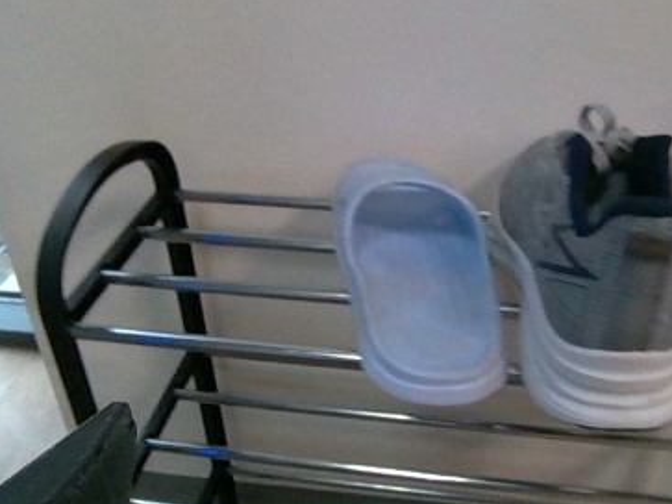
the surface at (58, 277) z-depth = 442 millimetres.
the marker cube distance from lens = Not in frame.
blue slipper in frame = Yes.
